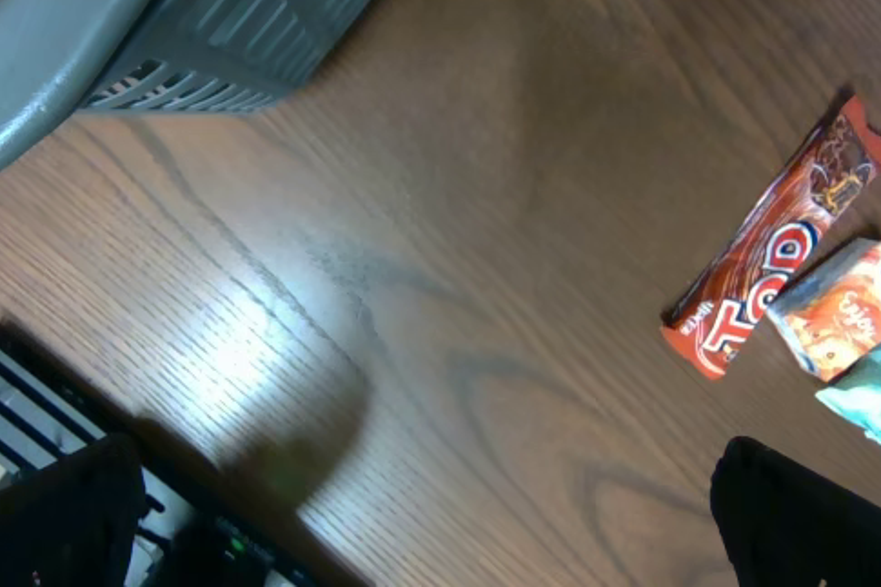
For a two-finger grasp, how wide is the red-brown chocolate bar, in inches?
around 1.6 inches
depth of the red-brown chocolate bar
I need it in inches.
around 13.2 inches
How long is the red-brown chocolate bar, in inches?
around 6.7 inches
